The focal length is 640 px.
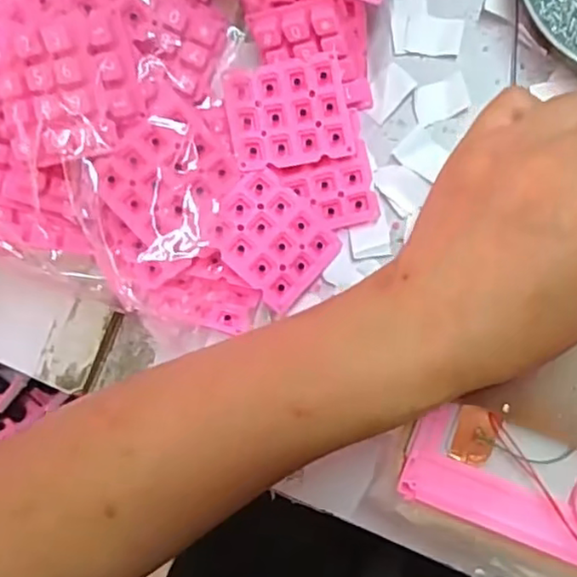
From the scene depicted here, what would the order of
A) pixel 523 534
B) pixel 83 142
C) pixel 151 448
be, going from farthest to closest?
1. pixel 83 142
2. pixel 523 534
3. pixel 151 448

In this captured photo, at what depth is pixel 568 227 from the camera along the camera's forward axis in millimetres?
198

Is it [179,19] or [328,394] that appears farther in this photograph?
[179,19]

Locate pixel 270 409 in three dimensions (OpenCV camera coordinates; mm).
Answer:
(-4, 44, 232)

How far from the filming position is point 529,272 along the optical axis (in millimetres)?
204

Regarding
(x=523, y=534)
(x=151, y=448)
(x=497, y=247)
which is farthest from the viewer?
(x=523, y=534)

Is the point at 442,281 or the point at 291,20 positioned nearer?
the point at 442,281

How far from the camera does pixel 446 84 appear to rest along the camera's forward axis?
1.091 ft

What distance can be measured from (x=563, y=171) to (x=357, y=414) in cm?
11.1

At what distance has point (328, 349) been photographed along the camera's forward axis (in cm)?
22.7

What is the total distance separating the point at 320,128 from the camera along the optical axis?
32.9 cm

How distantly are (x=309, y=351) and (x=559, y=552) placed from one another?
154 millimetres

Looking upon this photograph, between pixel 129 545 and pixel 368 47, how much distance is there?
265 millimetres

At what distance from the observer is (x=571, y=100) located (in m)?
0.236

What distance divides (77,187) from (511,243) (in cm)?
20.9

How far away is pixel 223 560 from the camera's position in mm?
419

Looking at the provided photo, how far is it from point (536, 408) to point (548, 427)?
0.033 feet

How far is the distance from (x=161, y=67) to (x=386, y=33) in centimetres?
11.7

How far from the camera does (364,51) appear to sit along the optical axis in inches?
13.16

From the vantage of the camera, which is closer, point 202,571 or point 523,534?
point 523,534

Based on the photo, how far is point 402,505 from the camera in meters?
0.286

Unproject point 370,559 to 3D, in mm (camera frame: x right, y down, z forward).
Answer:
(47, 149, 341)

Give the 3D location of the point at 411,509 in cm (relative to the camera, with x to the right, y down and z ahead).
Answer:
(5.8, 10.2, 28.4)
